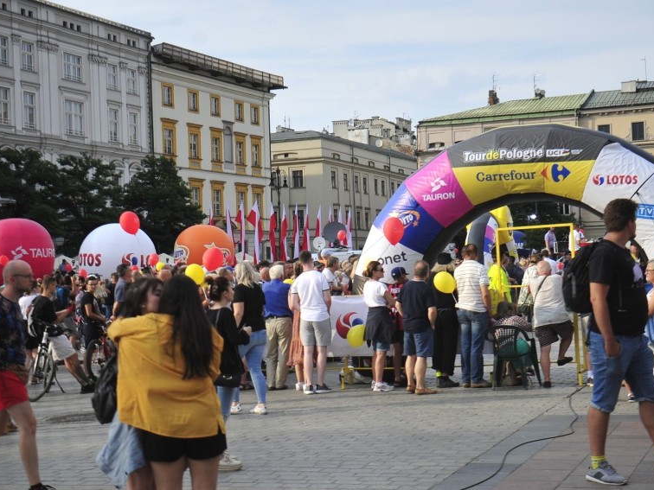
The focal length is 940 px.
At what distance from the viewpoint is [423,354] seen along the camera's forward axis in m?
12.3

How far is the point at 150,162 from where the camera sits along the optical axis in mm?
49033

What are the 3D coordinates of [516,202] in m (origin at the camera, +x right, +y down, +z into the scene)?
(2.92, -0.66, 14.48)

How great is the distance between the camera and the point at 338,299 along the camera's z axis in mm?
13905

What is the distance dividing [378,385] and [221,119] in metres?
54.5

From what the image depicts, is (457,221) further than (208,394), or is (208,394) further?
(457,221)

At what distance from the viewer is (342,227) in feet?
127

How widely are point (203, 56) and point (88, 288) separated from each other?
4987cm

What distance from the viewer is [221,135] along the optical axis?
2604 inches

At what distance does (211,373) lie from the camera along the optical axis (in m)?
4.82

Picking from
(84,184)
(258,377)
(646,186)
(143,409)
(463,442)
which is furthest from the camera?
(84,184)

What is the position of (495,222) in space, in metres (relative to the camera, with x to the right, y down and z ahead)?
(4.80, -0.64, 26.77)

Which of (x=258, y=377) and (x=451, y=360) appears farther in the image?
(x=451, y=360)

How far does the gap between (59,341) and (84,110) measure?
42.3m

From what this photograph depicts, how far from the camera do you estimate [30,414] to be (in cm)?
717

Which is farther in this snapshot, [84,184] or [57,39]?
[57,39]

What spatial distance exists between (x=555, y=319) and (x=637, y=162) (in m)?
2.51

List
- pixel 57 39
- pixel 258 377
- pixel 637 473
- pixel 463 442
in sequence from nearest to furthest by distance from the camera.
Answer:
pixel 637 473 < pixel 463 442 < pixel 258 377 < pixel 57 39

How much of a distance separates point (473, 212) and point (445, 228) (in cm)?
49

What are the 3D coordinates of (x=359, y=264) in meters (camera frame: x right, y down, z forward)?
(0.52, 0.30, 15.02)

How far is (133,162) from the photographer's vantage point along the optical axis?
2273 inches

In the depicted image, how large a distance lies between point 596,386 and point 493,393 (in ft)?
18.9

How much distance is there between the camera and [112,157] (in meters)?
56.0
